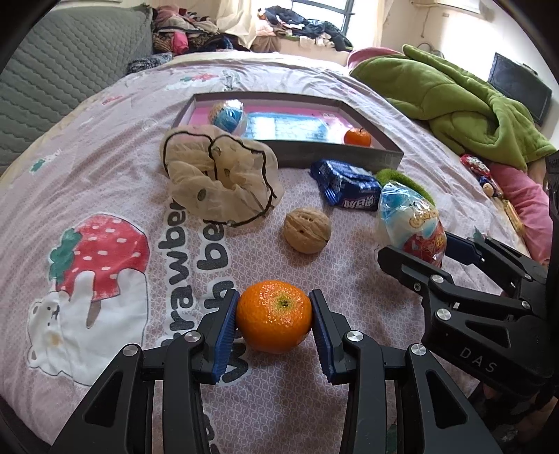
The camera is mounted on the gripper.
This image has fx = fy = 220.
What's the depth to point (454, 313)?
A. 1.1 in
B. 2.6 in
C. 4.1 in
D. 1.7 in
B
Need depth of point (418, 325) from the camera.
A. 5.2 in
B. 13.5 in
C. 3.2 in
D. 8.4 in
A
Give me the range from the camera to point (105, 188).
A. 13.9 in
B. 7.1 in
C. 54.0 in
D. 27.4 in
B
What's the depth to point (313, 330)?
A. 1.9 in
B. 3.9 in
B
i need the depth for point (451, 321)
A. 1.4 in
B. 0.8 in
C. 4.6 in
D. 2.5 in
D
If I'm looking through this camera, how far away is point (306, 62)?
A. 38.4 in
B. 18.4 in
A
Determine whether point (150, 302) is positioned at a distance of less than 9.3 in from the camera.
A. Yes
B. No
A
